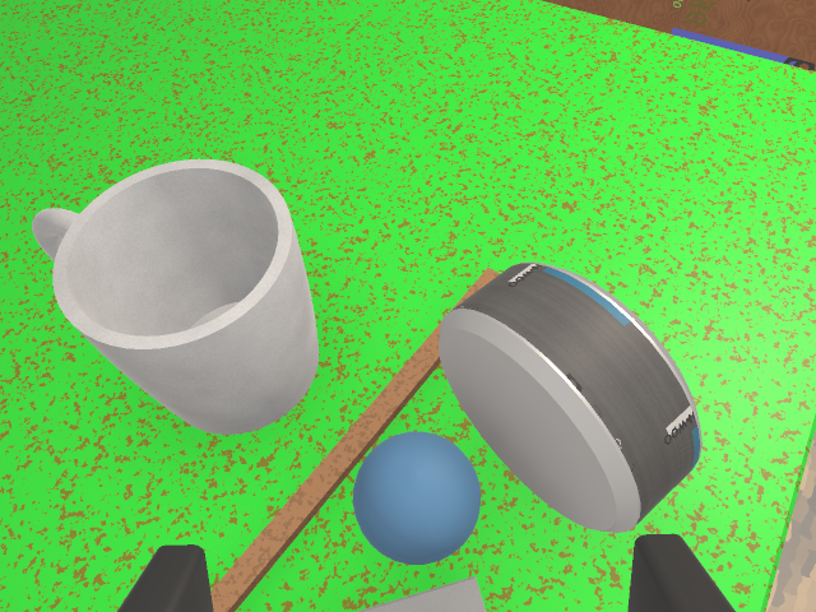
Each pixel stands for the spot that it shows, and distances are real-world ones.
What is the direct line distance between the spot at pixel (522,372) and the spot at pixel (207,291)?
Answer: Roughly 0.16 m.
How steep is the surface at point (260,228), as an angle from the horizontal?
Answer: Roughly 87°.
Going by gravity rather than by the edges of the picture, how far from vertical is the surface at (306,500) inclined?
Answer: Roughly 90°.
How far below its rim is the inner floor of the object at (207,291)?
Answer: Roughly 0.08 m.
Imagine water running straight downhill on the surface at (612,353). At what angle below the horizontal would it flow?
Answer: Roughly 15°.
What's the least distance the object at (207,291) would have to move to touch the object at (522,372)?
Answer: Roughly 0.05 m.
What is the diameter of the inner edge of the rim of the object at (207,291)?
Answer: Roughly 0.07 m.
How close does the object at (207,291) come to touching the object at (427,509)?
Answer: Roughly 0.04 m.
